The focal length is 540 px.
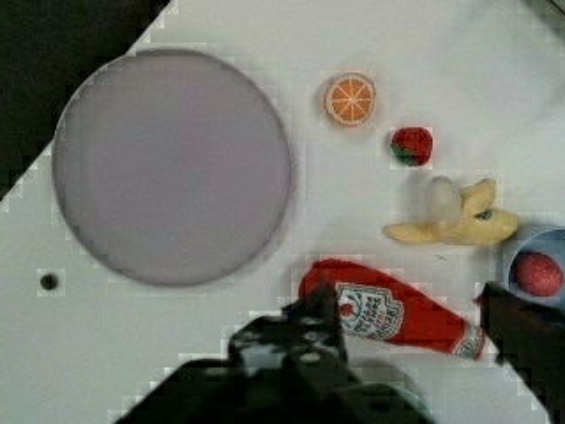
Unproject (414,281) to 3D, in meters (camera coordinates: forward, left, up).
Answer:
(0.585, -0.142, -0.076)

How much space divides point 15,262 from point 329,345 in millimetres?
554

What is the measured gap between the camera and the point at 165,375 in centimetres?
59.2

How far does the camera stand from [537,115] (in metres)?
0.580

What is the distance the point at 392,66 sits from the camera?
580 millimetres

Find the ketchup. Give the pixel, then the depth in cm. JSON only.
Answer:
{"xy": [392, 313], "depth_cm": 54.2}

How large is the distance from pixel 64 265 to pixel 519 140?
1.663 feet

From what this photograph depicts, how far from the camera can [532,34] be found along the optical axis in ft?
1.891

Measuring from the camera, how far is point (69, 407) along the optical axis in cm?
59.2

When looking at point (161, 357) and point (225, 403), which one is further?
point (161, 357)

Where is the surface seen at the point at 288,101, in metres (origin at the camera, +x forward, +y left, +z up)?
(0.580, -0.006, 0.118)

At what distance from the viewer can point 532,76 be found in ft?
1.898

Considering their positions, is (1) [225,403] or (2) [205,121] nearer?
(1) [225,403]

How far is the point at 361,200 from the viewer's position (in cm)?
58.5

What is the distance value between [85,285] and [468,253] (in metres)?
0.412

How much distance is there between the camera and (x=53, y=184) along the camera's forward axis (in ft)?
1.900

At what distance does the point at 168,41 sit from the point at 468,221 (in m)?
0.367
